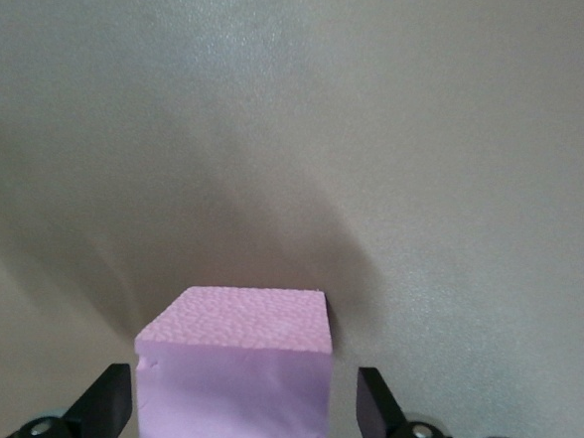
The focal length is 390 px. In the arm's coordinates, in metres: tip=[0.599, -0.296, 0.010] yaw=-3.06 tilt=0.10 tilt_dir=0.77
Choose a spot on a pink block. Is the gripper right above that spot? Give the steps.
Pink block: pixel (233, 368)
Where the gripper would land: (245, 387)
Offset right in the picture ≈ 0.005 m, after correcting for the viewing angle (in raw pixels, the point is left of the landing spot)
Offset up in the picture ≈ 0.031 m
Picture right, in the arm's axes = (cos(yaw), sin(yaw)) = (cos(-3.06), sin(-3.06)) = (-0.997, -0.082)
Picture up, in the arm's axes = (-sin(yaw), cos(yaw)) = (0.082, -0.997)
Move = offset right × picture right + offset up × picture up = 0.005 × (-0.997, -0.082) + 0.031 × (0.082, -0.997) = (-0.002, -0.031) m
Target = tip + move = (0.599, -0.296) + (-0.002, -0.031) = (0.597, -0.327) m
Distance to move = √((-0.002)² + (-0.031)²) = 0.031 m
Lined up (within 0.02 m)? 0.031 ≥ 0.02, so no
